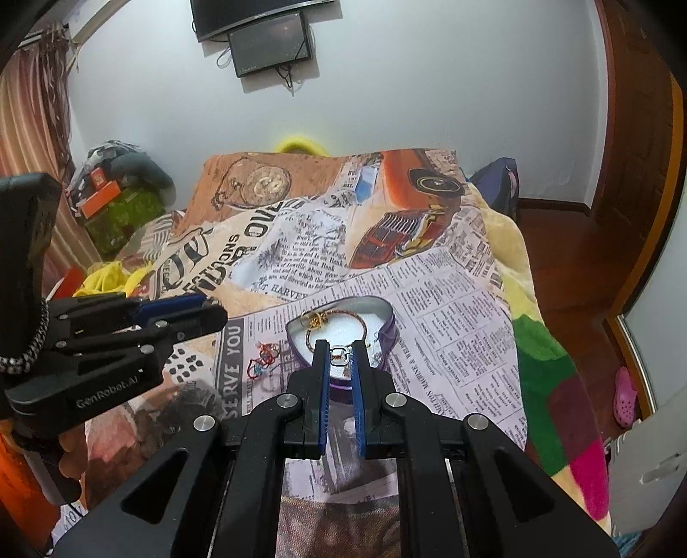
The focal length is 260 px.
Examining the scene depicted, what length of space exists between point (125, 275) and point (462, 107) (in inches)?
65.36

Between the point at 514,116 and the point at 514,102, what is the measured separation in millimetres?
92

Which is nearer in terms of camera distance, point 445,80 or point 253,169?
point 253,169

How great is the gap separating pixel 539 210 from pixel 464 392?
6.258ft

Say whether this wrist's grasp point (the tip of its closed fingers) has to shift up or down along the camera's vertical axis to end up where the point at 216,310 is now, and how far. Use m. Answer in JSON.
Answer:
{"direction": "up", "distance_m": 0.019}

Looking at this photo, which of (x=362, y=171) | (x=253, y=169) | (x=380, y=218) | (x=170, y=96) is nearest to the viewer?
(x=380, y=218)

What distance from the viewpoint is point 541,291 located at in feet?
3.128

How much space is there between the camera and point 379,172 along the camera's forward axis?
672mm

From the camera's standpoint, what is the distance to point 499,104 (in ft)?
3.278

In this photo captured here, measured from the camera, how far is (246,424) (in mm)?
67

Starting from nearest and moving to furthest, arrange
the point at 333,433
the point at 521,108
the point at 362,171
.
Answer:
the point at 333,433 → the point at 362,171 → the point at 521,108

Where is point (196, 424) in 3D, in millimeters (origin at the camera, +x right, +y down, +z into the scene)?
(-41, 42, 63)

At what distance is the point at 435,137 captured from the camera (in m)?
1.211

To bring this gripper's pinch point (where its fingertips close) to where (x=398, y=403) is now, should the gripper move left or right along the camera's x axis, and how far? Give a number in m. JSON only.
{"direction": "right", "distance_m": 0.019}

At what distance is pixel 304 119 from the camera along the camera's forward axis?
47.75 inches

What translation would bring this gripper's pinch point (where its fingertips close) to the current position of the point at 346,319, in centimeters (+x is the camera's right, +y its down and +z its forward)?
(1.0, -0.2, 12.6)

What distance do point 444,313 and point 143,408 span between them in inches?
12.38

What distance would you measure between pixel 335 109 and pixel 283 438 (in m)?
1.452

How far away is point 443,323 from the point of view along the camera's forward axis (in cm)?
24.8

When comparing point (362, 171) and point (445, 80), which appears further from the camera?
point (445, 80)

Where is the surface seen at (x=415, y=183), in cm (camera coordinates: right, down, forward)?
(20.0, -24.9, 60.3)

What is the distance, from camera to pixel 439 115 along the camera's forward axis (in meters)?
1.119

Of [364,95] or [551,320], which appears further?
[364,95]

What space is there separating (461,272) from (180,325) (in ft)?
0.978

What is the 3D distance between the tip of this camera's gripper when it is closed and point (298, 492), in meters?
0.113

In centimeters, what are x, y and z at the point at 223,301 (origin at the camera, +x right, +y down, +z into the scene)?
(-14.4, 2.3, 31.9)

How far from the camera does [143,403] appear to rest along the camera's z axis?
0.183 m
